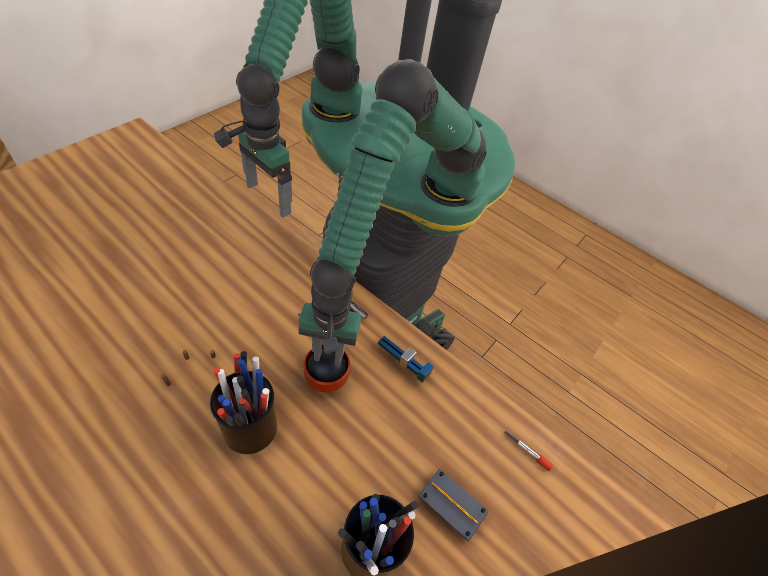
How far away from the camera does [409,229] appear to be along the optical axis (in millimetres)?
1244

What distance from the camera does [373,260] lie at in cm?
131.1

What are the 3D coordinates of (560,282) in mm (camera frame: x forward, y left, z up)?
(2387, -888, 28)

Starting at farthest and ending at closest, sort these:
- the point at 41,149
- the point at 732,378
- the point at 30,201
the point at 41,149 > the point at 732,378 > the point at 30,201

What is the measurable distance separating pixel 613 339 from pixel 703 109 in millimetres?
1077

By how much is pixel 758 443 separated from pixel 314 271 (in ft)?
7.05

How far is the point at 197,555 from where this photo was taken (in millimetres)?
823

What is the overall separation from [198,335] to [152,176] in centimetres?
58.9

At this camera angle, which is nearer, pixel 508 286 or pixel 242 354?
pixel 242 354

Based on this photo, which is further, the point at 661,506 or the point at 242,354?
the point at 661,506

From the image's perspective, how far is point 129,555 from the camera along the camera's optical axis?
811 millimetres

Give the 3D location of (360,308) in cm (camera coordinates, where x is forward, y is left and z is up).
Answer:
(116.9, 5.8, -5.1)

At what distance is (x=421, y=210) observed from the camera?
3.486 feet

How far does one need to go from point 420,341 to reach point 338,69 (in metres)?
0.67

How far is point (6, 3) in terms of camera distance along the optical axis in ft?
6.16

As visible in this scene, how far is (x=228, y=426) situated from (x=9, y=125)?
2.15m

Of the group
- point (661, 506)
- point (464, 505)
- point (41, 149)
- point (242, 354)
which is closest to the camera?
point (242, 354)

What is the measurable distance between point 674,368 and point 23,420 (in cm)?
235.9

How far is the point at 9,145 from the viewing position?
2.17 m

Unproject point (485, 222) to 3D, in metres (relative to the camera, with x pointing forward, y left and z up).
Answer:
(2.596, -0.556, 0.359)

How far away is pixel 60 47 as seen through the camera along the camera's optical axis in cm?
210.7

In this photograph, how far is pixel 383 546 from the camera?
0.82m

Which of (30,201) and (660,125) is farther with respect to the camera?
(660,125)
